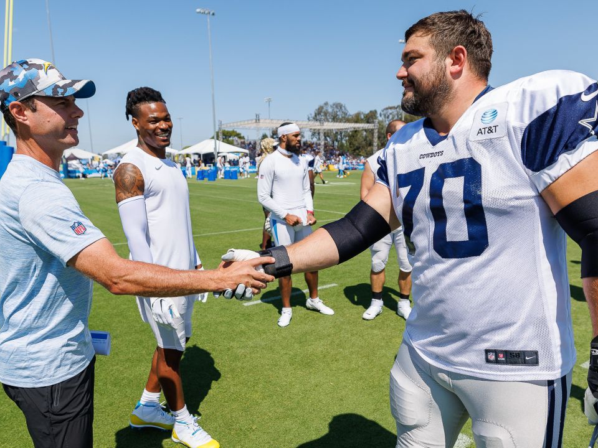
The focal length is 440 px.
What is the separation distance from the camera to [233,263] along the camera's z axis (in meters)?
2.26

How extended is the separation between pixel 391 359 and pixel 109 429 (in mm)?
2691

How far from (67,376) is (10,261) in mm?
593

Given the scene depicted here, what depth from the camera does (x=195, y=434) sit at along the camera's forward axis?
129 inches

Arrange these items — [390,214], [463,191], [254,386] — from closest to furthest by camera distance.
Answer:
[463,191]
[390,214]
[254,386]

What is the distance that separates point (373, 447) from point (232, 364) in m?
1.77

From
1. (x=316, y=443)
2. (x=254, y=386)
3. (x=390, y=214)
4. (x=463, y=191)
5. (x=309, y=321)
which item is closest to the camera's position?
(x=463, y=191)

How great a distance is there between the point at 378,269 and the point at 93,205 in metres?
15.5

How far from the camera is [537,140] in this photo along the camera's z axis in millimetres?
1556

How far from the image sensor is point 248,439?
3349 millimetres

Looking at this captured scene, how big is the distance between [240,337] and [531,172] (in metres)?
4.18

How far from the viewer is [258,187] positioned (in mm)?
6059

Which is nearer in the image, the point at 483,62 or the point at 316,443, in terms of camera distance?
the point at 483,62

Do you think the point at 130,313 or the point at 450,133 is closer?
the point at 450,133

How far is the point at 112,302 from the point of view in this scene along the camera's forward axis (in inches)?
253

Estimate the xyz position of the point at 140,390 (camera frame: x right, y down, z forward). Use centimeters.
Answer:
(-147, 155, 406)

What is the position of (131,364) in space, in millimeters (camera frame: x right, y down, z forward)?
(-1738, 1460, 4516)

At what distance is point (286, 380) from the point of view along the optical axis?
4.17m

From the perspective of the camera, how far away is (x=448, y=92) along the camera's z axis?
76.5 inches

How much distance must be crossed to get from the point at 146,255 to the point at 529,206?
2.35 metres

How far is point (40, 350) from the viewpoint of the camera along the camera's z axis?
6.40 ft

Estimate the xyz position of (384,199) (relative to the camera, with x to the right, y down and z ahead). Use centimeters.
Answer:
(43, -13, 225)

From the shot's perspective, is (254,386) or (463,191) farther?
(254,386)
